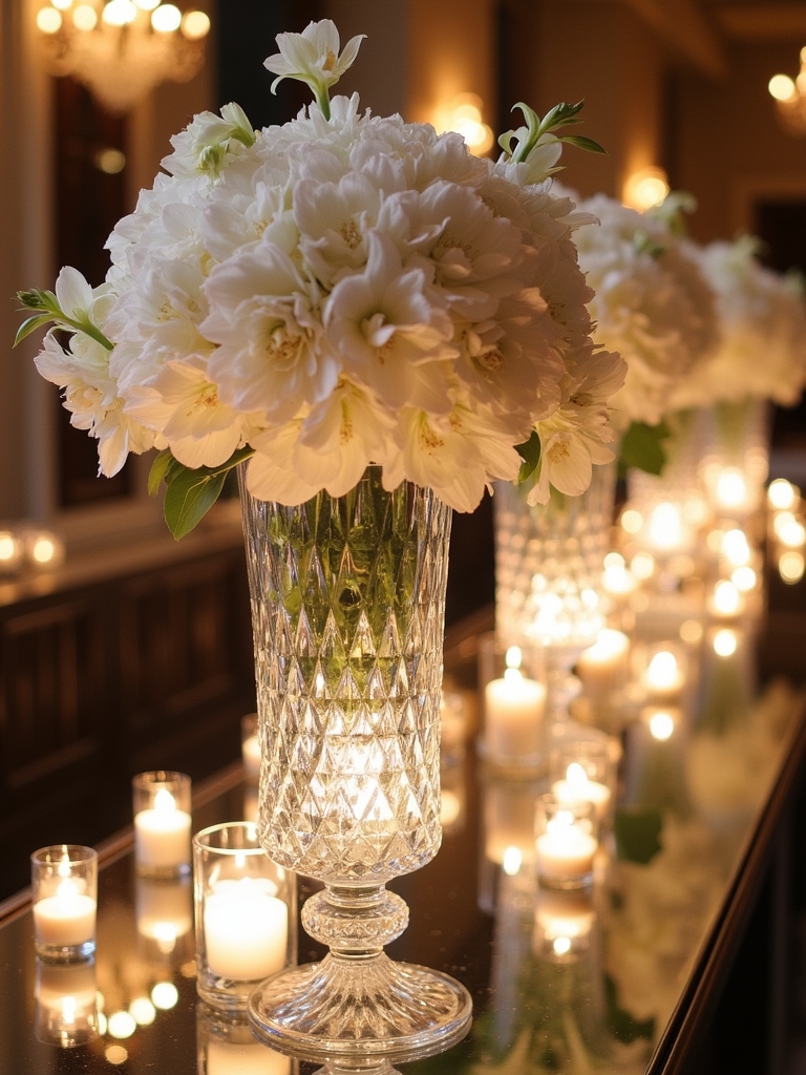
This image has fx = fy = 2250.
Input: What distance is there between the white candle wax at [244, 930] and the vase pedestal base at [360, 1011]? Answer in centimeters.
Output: about 8.6 cm
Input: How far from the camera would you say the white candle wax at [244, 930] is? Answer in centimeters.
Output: about 127.1 cm
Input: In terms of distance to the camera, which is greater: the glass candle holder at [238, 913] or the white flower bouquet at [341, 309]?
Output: the glass candle holder
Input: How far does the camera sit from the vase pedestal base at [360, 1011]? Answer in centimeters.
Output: about 123.1 cm
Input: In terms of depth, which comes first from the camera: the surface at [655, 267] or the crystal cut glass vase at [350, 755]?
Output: the crystal cut glass vase at [350, 755]
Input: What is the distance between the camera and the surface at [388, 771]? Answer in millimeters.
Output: about 1207 mm
